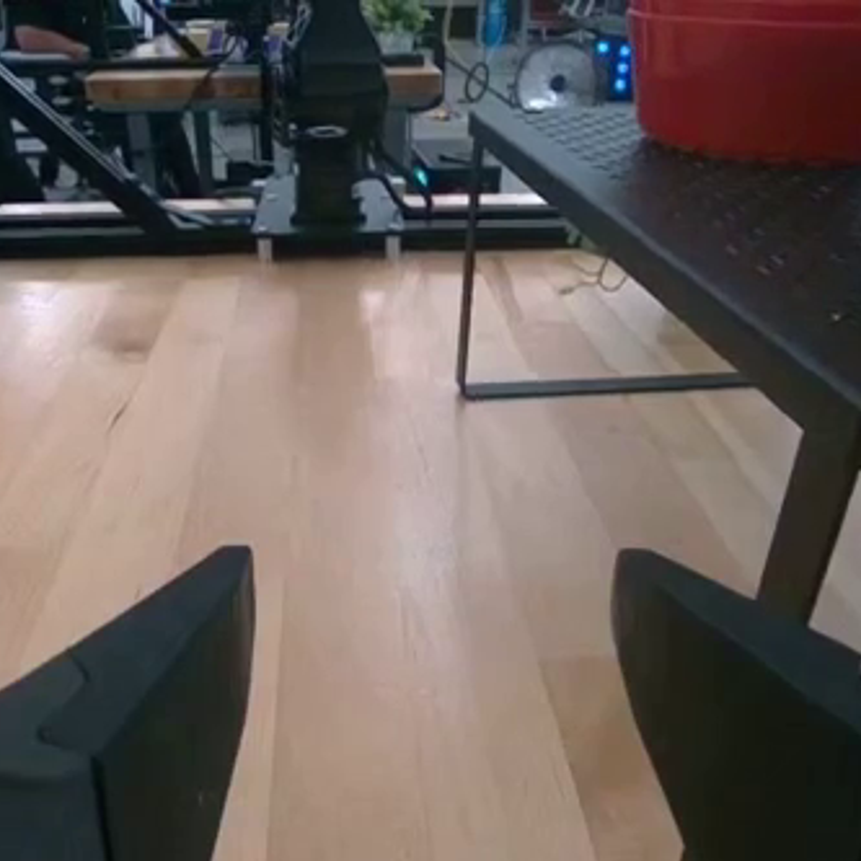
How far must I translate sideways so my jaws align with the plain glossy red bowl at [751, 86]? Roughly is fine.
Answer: right 5 inches
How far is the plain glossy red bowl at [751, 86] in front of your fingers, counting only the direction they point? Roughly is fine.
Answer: 9 inches
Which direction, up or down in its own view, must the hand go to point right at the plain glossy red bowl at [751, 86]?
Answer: up
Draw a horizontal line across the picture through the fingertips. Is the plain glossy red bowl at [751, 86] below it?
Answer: no
